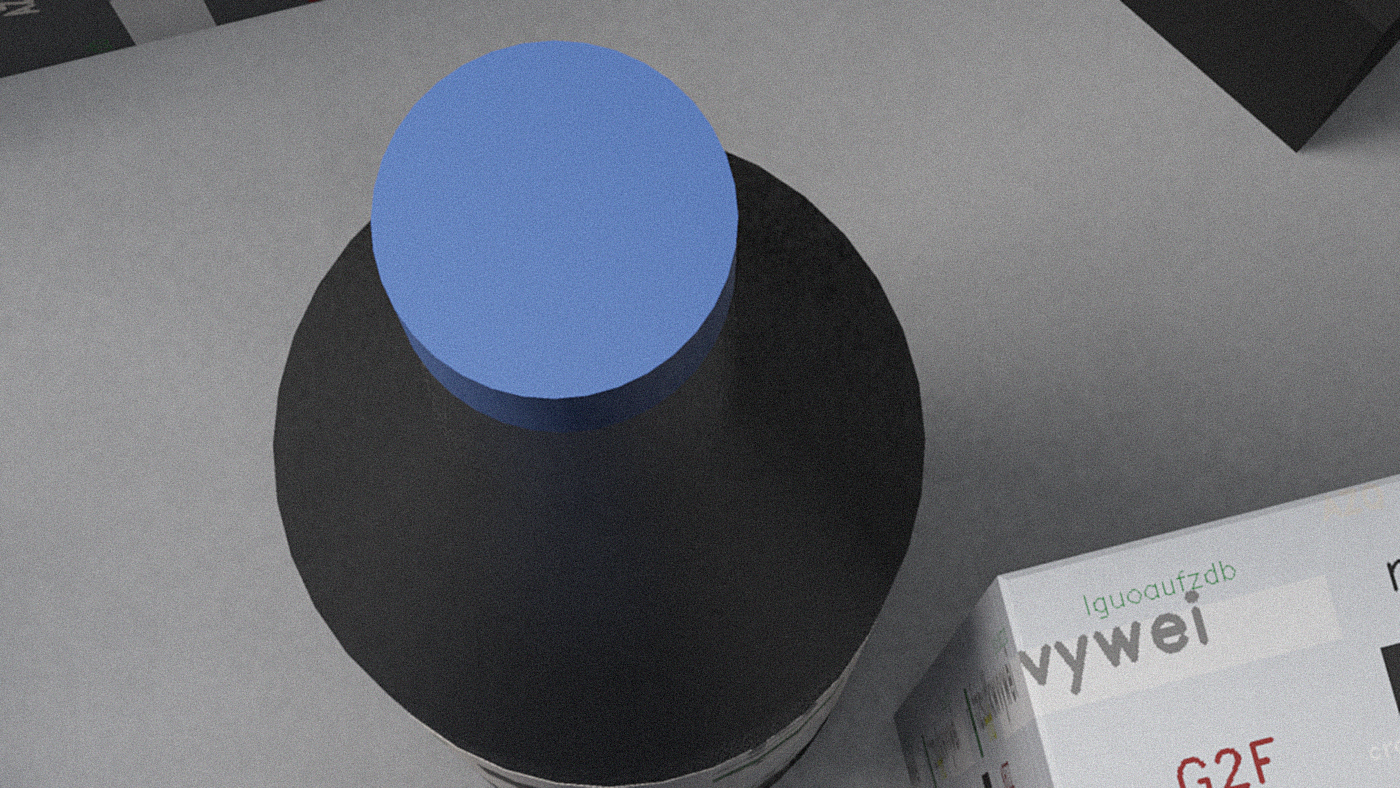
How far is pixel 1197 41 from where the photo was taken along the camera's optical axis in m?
0.57

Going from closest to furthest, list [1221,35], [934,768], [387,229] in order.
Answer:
[387,229], [934,768], [1221,35]

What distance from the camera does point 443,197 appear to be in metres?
0.27

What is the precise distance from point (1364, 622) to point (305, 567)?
0.12 m

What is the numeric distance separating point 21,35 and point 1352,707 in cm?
29.2

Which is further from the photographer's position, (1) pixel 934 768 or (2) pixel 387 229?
(1) pixel 934 768

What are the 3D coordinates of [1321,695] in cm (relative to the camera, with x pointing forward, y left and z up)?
(35.7, -6.8, -3.3)

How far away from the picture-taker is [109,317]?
22.53 inches

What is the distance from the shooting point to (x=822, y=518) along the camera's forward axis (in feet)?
1.16

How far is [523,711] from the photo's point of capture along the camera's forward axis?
1.192ft

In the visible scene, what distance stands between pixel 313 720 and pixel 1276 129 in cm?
19.7

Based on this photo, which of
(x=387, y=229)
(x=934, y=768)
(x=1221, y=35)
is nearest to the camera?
(x=387, y=229)

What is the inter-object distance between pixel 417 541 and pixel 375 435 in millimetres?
12

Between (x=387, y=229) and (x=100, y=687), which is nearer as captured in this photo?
(x=387, y=229)

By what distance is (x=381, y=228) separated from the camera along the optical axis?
0.874 ft

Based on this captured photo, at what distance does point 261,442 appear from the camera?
0.57 metres

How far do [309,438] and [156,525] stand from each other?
20.6 centimetres

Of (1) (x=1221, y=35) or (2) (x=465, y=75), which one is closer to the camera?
(2) (x=465, y=75)

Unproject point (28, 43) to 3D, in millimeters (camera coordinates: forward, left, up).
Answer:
(564, 116, 61)

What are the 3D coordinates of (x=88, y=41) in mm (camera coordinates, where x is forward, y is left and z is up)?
(571, 107, 62)

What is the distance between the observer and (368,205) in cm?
57.6

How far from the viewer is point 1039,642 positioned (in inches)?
14.10

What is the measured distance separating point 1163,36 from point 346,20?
0.14m
